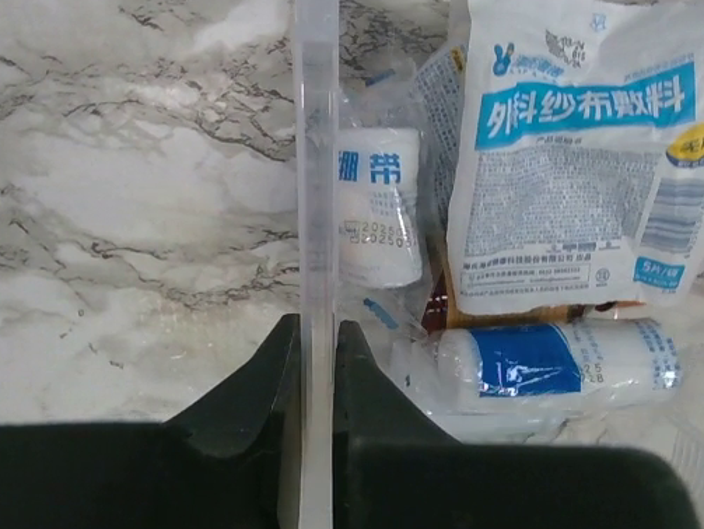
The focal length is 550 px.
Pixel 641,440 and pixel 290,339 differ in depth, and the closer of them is pixel 290,339.
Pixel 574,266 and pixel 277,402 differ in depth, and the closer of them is pixel 277,402.
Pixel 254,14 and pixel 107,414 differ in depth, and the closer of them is pixel 254,14.
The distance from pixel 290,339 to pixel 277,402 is 35 millimeters.
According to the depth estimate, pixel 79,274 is 232 millimeters from the camera.
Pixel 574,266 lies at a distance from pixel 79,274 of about 198 millimeters.
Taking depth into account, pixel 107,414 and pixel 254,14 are 189 millimeters apart.
